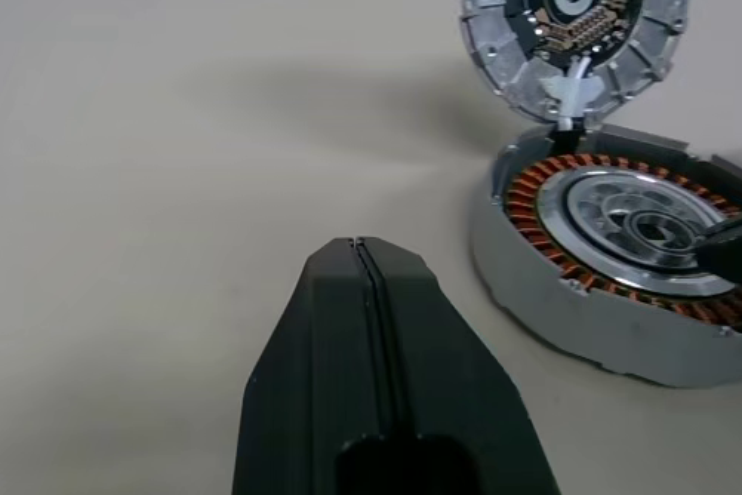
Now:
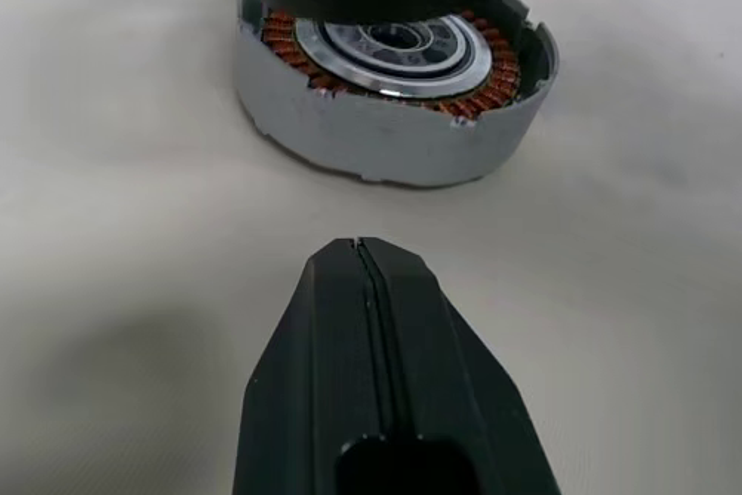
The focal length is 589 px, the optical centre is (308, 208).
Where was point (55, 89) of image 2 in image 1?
[309, 237]
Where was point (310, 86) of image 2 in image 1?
[562, 277]
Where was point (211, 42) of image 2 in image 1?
[446, 202]
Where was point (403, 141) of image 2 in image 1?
[656, 342]
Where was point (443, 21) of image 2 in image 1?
[694, 209]
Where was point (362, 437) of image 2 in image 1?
on the gripper
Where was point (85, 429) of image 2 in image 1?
out of view
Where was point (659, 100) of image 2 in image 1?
out of view
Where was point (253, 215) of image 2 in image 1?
hidden
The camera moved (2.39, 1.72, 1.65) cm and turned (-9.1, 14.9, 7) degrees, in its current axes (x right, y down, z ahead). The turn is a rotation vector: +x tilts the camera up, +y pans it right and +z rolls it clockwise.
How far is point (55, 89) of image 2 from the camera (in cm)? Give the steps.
Same point in image 1: (309, 237)
Lens distortion: small
Corrected for the turn = (309, 237) rotated by (9.1, -14.9, -7) degrees = (150, 152)
Shift in x = 150 - 55 = 95 px
Pixels from centre = 150 - 308 = -158 px
Depth = (focal length * move right - pixels from centre * move ahead) / shift = (589 * 2.39 - (-158) * 1.65) / 95 = (1407.71 - (-260.7)) / 95 = 1668.41 / 95 = 17.6 cm
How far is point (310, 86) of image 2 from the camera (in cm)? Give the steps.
Same point in image 1: (562, 277)
Lens distortion: small
Corrected for the turn = (562, 277) rotated by (9.1, -14.9, -7) degrees = (395, 161)
Shift in x = 395 - 310 = 85 px
Pixels from centre = 395 - 308 = 87 px
Depth = (focal length * move right - pixels from centre * move ahead) / shift = (589 * 2.39 - 87 * 1.65) / 85 = (1407.71 - 143.55) / 85 = 1264.16 / 85 = 14.9 cm
